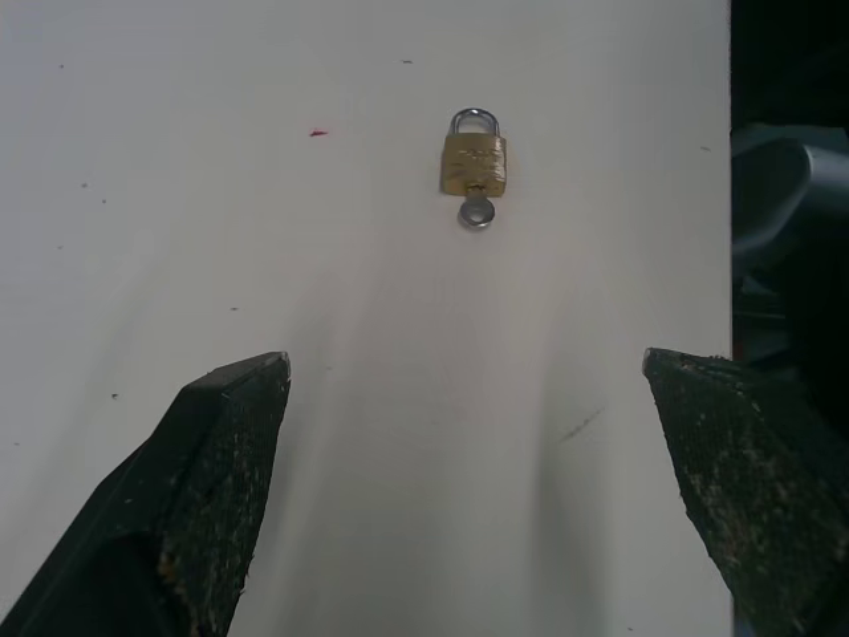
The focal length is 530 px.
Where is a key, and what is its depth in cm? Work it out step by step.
Location: (476, 214)
Opposite edges: (462, 203), (491, 221)
Size in pixels = √((491 - 462)² + (221 - 203)²) = 34 px
Actual size ≈ 1.2 cm
Depth = focal length · actual size / size in pixels = 530 · 1.2 / 34 = 18.7 cm
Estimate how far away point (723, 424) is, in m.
0.076
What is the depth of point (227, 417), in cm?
7.3
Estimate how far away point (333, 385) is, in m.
0.155
